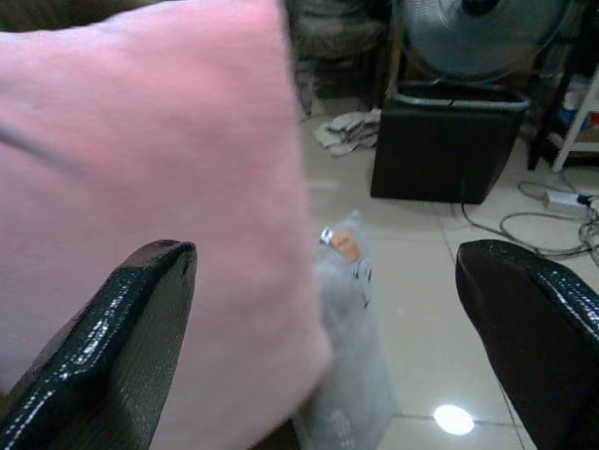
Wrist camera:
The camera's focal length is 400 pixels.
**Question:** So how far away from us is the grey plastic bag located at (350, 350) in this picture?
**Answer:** Around 0.569 m

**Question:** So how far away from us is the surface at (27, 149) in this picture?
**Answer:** Around 0.180 m

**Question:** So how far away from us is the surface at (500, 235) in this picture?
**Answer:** Around 1.145 m

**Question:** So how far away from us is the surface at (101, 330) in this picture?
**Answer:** Around 0.062 m

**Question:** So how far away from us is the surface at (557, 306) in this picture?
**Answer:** Around 0.069 m

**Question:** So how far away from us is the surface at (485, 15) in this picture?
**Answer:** Around 1.025 m

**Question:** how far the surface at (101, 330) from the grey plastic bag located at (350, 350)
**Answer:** Around 0.542 m

